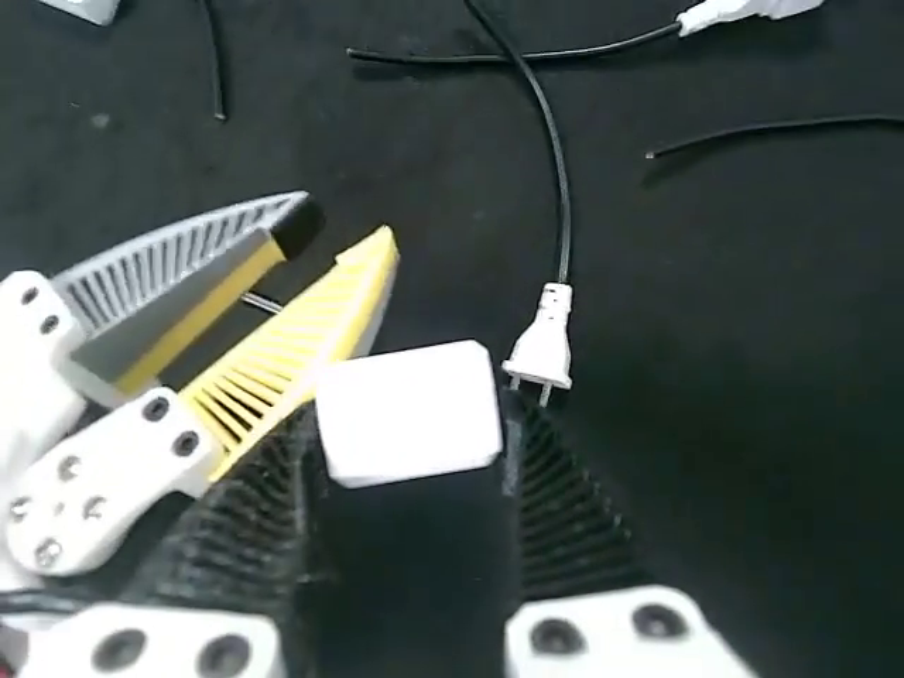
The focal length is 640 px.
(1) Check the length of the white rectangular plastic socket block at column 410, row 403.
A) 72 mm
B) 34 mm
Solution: B
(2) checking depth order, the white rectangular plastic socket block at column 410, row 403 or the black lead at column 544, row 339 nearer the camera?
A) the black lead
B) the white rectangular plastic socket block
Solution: B
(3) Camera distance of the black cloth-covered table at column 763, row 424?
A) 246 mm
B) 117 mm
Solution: A
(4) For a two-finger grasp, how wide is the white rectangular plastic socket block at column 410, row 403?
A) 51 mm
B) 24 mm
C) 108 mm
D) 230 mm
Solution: B
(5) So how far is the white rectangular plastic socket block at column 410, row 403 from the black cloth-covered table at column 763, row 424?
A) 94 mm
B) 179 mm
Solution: B
